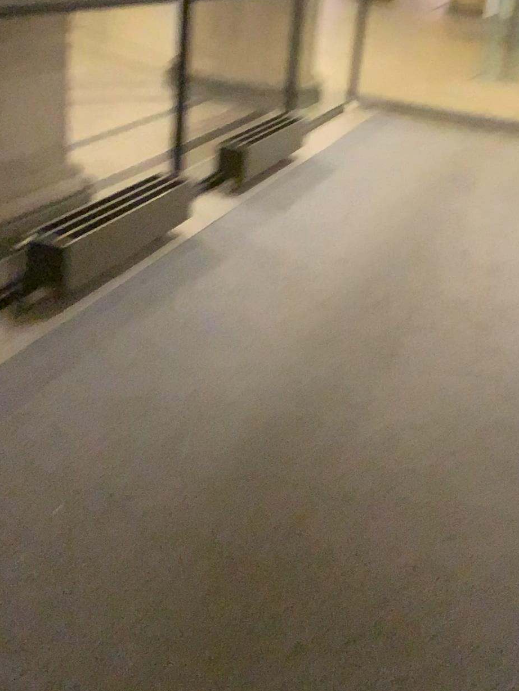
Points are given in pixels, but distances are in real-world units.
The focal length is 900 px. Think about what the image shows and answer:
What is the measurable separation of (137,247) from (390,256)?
1297 mm

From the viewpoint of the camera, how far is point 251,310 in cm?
378

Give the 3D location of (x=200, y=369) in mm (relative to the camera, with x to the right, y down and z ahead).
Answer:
(-212, 86, 3272)

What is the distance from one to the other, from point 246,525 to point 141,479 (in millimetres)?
355

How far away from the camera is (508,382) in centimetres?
337

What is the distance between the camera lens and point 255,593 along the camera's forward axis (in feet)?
7.38

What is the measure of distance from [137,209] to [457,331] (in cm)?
154

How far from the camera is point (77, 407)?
2961 millimetres

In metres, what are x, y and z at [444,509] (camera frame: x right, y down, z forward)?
(0.54, 0.47, 2.62)

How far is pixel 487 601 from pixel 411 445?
28.3 inches

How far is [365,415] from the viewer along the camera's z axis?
307 cm

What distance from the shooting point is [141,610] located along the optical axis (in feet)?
7.11

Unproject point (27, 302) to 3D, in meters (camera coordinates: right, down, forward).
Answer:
(-0.92, -0.18, 3.63)

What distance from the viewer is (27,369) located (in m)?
3.15

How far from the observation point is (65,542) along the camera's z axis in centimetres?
236

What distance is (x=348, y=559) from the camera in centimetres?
239
